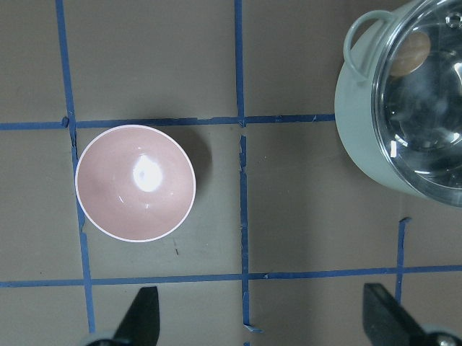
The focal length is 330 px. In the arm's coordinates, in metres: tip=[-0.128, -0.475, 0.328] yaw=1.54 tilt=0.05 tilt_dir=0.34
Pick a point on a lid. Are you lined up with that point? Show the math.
Lid: pixel (417, 79)
Spot straight below the gripper: (237, 178)
Gap right in the picture: about 0.228 m
Gap up in the picture: about 0.133 m
Picture right, in the arm's axes = (cos(yaw), sin(yaw)) = (cos(1.54), sin(1.54)) = (0.031, 1.000)
Picture up, in the arm's axes = (-sin(yaw), cos(yaw)) = (-1.000, 0.031)
Move = gap right * picture right + gap up * picture up = 0.228 * (0.031, 1.000) + 0.133 * (-1.000, 0.031) = (-0.126, 0.232) m
Goal = tip + move = (-0.128, -0.475) + (-0.126, 0.232) = (-0.254, -0.243) m
Length of the move = sqrt((-0.126)^2 + 0.232^2) = 0.264 m
Lined up (within 0.02 m)? 0.264 >= 0.02, so no
